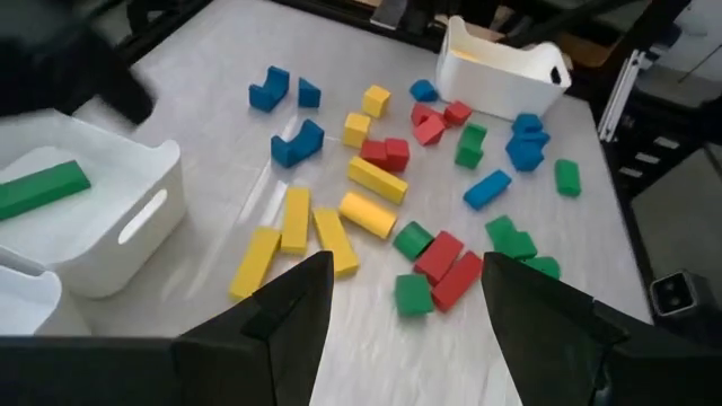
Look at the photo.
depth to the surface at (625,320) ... 2.5 inches.
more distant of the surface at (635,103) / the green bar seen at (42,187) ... The surface at (635,103).
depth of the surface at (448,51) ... 21.6 inches.
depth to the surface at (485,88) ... 22.2 inches.
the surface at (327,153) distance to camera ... 18.6 inches.
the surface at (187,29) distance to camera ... 22.7 inches.
